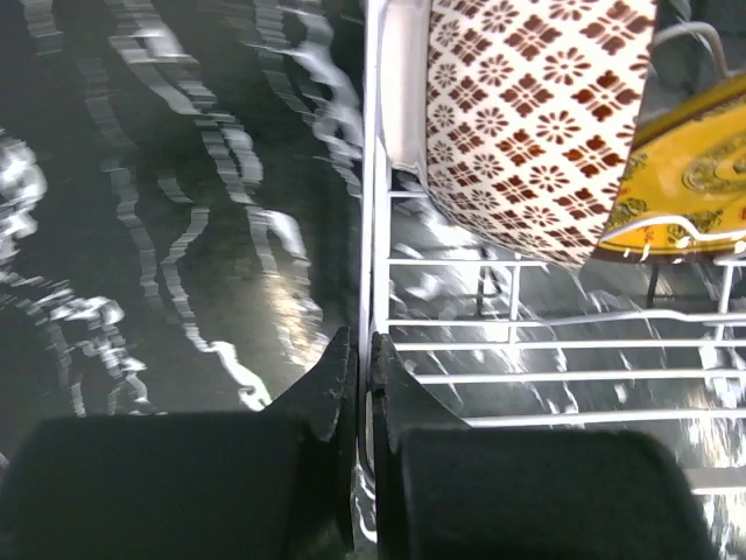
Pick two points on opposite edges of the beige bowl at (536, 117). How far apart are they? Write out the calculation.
True span ≈ 4.0 cm
Edges: (427, 129), (632, 133)
Apparent span = √((632 - 427)² + (133 - 129)²) = 205 px
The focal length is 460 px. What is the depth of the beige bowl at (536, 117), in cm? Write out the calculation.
Distance = focal length × true span / apparent span = 460 × 4.0 / 205 = 9.0 cm
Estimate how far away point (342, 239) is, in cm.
23.0
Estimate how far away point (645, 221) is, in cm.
17.4
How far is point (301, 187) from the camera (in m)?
0.223
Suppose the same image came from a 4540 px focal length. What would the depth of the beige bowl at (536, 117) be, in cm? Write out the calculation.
Distance = focal length × true span / apparent span = 4540 × 4.0 / 205 = 88.6 cm
